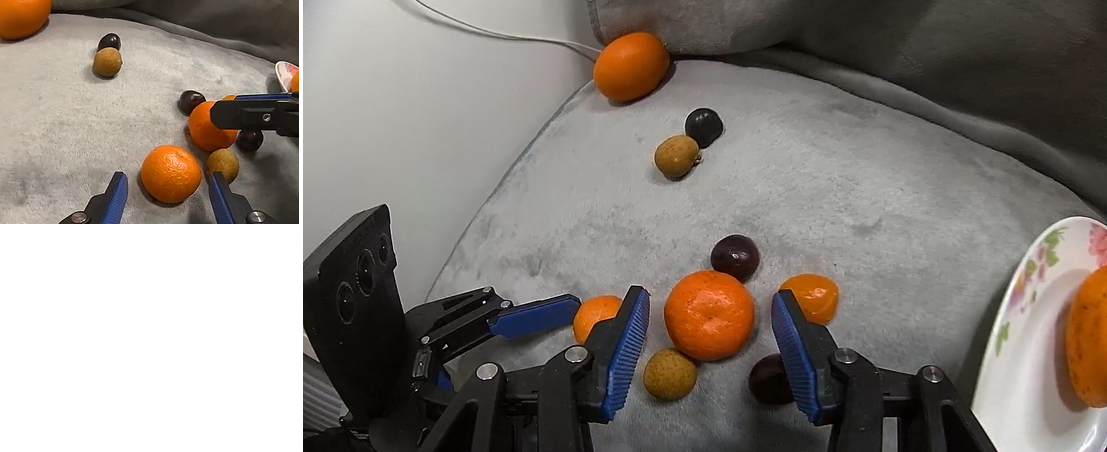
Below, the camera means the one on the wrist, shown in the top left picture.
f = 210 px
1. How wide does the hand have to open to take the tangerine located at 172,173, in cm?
3.6 centimetres
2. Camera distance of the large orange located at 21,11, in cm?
15.6 centimetres
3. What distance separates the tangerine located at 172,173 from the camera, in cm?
11.5 centimetres
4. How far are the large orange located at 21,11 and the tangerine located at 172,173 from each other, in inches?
8.4 inches
